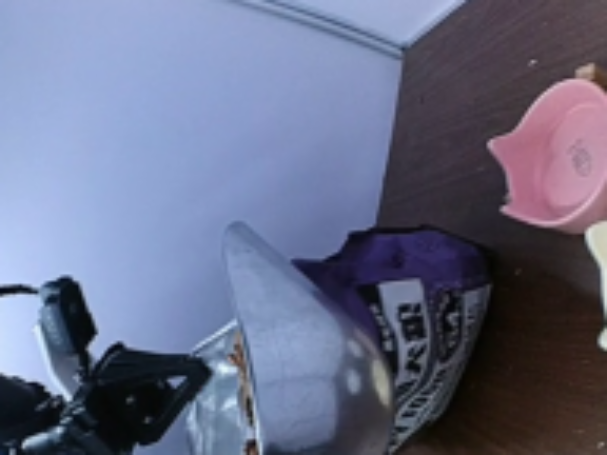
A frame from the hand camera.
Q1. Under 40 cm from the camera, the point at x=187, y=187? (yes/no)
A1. no

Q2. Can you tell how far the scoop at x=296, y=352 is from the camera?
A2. The z-distance from the camera to the scoop at x=296, y=352 is 9.8 cm.

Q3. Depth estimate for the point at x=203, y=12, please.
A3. The point at x=203, y=12 is at a depth of 80.8 cm.

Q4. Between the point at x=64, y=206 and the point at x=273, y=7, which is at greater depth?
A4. Of the point at x=64, y=206 and the point at x=273, y=7, the more remote from the camera is the point at x=273, y=7.

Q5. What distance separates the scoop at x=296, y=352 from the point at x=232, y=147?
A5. The distance of the scoop at x=296, y=352 from the point at x=232, y=147 is about 73.5 cm.

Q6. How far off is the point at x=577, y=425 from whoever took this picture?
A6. The point at x=577, y=425 appears at a camera distance of 32.0 cm.

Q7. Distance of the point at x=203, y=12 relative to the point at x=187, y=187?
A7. A string stretched from the point at x=187, y=187 to the point at x=203, y=12 would measure 33.2 cm.

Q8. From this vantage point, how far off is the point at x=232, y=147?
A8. The camera sees the point at x=232, y=147 at a depth of 80.5 cm.

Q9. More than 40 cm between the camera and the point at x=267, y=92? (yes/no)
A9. yes

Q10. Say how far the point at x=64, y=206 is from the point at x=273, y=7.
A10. The 3D distance between the point at x=64, y=206 and the point at x=273, y=7 comes to 51.7 cm.

